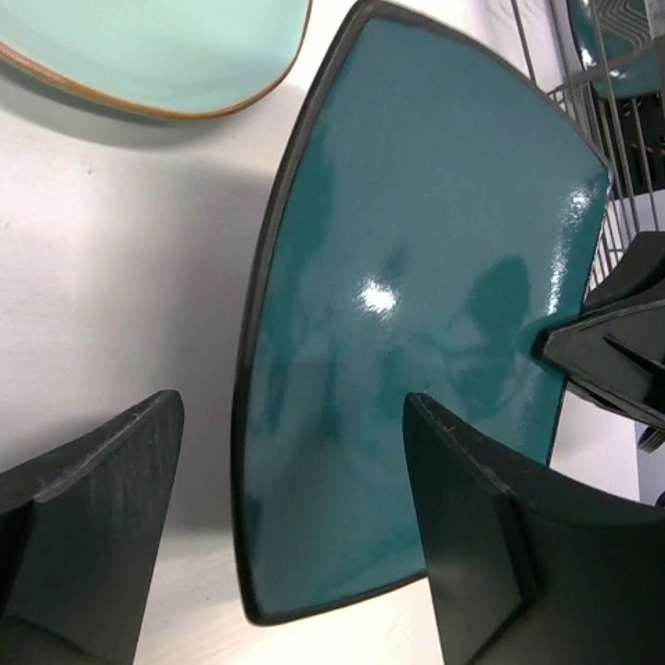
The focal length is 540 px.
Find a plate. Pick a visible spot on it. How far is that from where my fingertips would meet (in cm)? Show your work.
Where the fingertips would meet: at (292, 403), depth ~ 14.9 cm
Plate: at (434, 220), depth ~ 17.3 cm
Ahead = object depth - fingertip depth = 17.3 - 14.9 = 2.4 cm
Right of the fingertips ~ 4.4 cm
Down from the fingertips ~ -5.5 cm
Distance = sqrt(ahead**2 + right**2 + down**2) = sqrt(2.4**2 + 4.4**2 + (-5.5)**2) = 7.4 cm
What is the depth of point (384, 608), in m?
0.275
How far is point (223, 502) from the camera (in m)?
0.207
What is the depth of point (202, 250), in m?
0.209
